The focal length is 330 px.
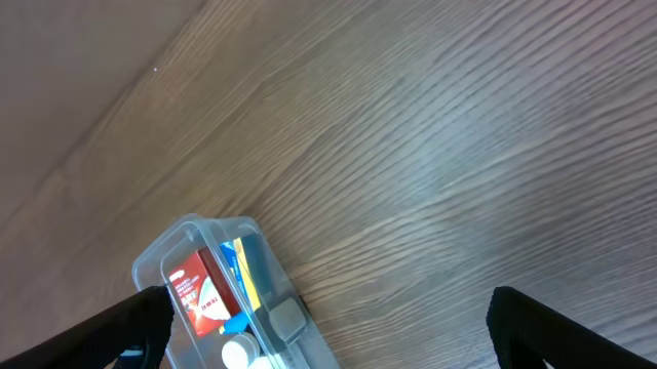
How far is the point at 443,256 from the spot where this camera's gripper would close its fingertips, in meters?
0.272

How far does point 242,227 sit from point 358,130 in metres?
0.184

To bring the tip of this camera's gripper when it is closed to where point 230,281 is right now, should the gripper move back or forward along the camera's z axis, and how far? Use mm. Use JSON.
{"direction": "forward", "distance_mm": 245}

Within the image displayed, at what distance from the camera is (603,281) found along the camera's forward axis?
0.281 meters

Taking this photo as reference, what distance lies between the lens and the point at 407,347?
1.167ft

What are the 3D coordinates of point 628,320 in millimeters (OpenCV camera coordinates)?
(253, 114, 275)

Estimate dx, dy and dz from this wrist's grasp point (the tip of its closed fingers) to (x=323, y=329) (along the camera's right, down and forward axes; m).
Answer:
(-0.002, 0.141, 0.303)

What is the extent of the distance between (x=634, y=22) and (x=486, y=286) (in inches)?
9.99

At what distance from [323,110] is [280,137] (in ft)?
0.216

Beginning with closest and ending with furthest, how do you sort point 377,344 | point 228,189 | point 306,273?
point 377,344 < point 306,273 < point 228,189

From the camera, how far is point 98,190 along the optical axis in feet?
1.882

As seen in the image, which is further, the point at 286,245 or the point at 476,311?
the point at 286,245

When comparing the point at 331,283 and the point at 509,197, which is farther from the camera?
the point at 331,283

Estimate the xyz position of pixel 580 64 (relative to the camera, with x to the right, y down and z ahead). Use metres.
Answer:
(0.218, -0.102, 0.282)

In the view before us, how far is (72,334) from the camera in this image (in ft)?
0.213

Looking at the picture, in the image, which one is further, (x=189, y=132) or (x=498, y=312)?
(x=189, y=132)

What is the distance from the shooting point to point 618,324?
0.278m

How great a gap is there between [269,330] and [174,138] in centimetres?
31.2

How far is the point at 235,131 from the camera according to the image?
442 millimetres

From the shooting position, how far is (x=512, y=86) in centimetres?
30.4

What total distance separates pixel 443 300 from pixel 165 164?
0.423m

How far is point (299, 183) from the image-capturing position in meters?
0.403

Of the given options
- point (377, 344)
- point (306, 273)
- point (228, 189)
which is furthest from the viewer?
point (228, 189)

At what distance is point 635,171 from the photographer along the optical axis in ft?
0.883

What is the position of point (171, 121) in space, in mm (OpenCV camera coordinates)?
(-227, -92, 491)

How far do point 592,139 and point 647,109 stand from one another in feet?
0.134

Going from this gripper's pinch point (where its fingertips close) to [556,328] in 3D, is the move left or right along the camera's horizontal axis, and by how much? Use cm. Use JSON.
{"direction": "right", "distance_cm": 4.7}
